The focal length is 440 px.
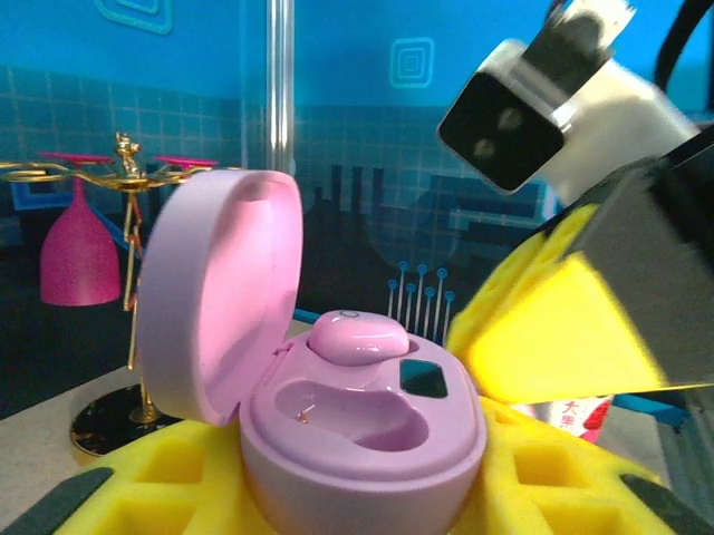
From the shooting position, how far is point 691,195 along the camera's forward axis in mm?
122

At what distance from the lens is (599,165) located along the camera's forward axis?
6.00 inches

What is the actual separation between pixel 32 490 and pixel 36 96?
42.6cm

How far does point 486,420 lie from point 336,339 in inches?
1.23

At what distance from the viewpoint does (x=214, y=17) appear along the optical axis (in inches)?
27.24

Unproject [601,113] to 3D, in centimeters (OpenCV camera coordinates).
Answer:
(8.2, -5.2, 14.4)

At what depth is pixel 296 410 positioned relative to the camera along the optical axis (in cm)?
7.1

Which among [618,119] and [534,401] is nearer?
[534,401]

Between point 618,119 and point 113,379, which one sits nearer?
point 618,119

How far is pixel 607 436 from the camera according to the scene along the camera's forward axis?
0.536 m

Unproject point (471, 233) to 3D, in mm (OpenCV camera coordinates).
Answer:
(190, -55, 722)

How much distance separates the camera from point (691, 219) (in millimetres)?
120

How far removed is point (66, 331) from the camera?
567 millimetres

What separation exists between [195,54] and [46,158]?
0.935 feet

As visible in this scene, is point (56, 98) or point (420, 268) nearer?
point (56, 98)

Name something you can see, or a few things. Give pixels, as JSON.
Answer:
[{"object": "pink charging case", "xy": [368, 446]}]

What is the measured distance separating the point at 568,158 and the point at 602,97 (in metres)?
0.023

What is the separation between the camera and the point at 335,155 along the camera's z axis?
81.5cm
